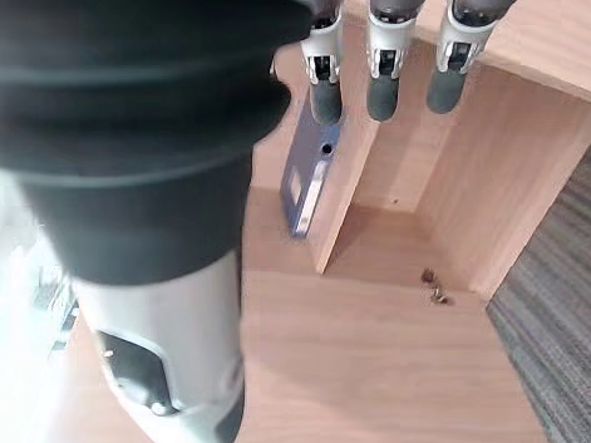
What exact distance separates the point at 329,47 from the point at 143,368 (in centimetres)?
13.6

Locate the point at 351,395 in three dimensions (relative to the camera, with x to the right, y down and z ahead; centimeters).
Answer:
(7.6, 23.5, 53.2)

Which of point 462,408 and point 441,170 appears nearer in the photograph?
point 462,408

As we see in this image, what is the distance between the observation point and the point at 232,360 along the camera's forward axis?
0.274 ft

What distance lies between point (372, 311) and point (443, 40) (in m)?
0.54

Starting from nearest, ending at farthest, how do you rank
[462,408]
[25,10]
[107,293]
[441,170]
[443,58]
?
[25,10] → [107,293] → [443,58] → [462,408] → [441,170]

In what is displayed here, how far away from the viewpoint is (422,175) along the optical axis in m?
0.86

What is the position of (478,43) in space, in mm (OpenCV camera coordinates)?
(67, -65, 145)

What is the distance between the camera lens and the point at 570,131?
0.62 m

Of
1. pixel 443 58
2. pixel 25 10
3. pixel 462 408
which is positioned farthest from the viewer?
pixel 462 408

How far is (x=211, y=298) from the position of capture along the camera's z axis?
7.2 centimetres

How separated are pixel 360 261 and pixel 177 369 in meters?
0.66

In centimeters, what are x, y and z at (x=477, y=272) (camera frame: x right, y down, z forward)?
(34.9, 9.9, 75.5)

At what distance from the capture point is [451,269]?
0.78 m

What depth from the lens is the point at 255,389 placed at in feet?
1.65

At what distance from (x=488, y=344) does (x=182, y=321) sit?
0.72 metres

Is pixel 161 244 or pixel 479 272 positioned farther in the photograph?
pixel 479 272

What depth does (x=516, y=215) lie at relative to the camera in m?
0.69

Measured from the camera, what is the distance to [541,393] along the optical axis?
0.64 m

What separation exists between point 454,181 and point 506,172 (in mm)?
117

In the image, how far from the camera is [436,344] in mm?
636

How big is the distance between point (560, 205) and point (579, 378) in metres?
0.28

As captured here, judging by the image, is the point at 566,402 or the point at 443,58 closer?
the point at 443,58
